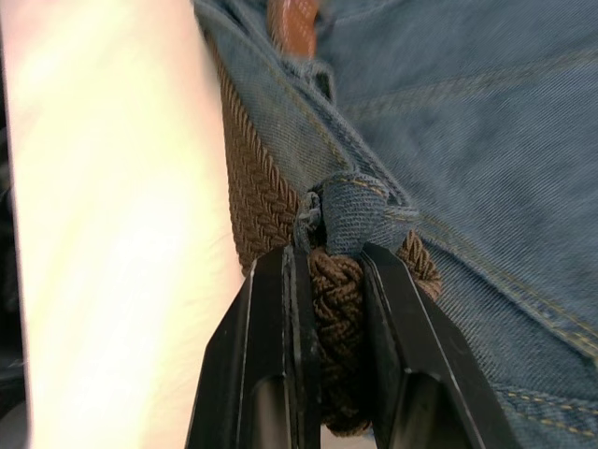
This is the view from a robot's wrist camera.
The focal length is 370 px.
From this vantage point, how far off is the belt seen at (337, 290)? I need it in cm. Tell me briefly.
Roughly 7.3 cm.
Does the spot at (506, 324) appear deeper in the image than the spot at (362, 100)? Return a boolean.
False
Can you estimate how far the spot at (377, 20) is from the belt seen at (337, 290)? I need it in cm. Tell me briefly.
Close to 16.9 cm.
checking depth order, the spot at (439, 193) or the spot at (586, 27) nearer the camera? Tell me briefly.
The spot at (439, 193) is nearer.
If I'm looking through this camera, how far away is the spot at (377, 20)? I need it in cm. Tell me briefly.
The depth is 18.9 cm.
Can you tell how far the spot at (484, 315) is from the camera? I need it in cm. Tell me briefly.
Approximately 11.8 cm.
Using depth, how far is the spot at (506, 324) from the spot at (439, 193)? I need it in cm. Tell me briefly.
Somewhere around 5.2 cm.
